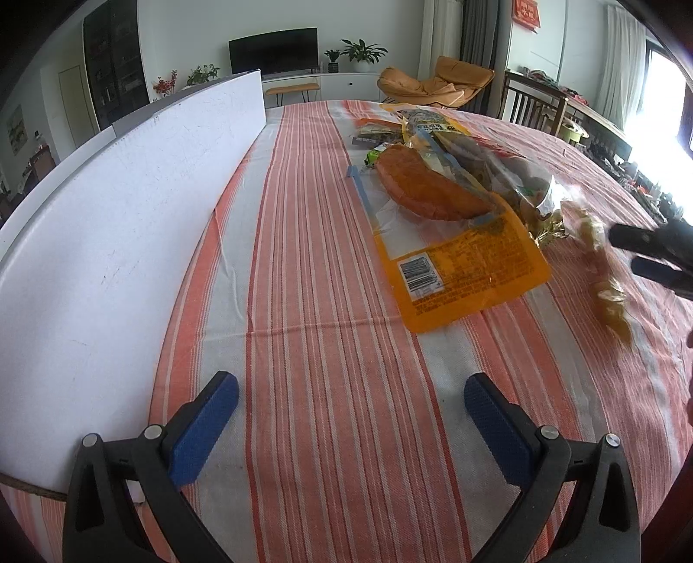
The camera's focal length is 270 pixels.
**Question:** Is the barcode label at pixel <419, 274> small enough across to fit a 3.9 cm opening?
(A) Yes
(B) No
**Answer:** A

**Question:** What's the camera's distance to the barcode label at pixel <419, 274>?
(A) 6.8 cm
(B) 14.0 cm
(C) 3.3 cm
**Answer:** B

